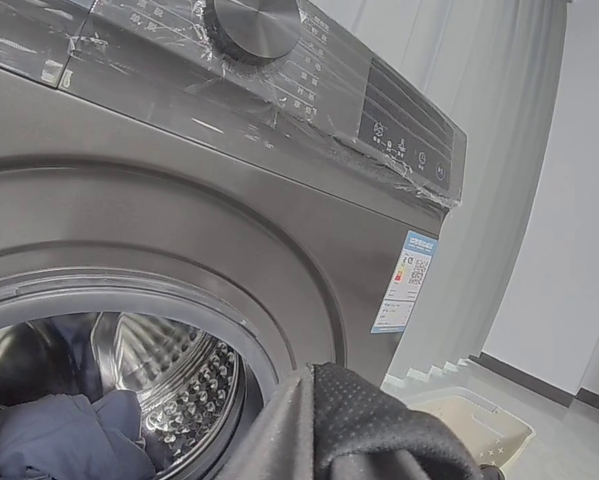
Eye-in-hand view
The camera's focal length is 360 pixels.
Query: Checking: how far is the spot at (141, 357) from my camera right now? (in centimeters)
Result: 51.8
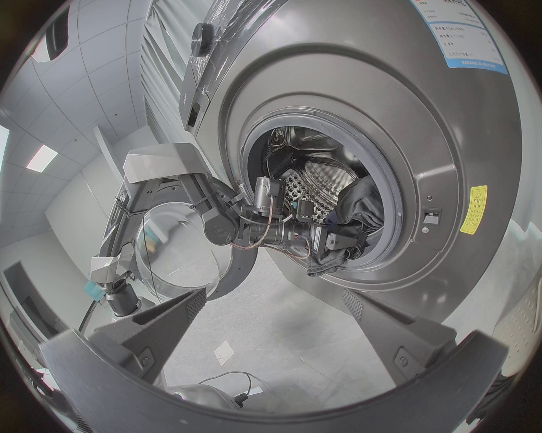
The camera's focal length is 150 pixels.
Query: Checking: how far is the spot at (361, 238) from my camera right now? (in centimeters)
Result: 28.1
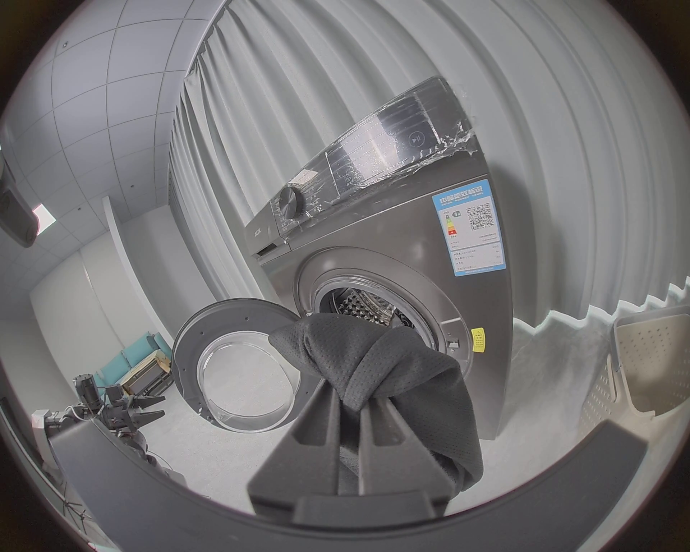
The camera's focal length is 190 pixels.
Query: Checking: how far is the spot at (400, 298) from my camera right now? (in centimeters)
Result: 31.4
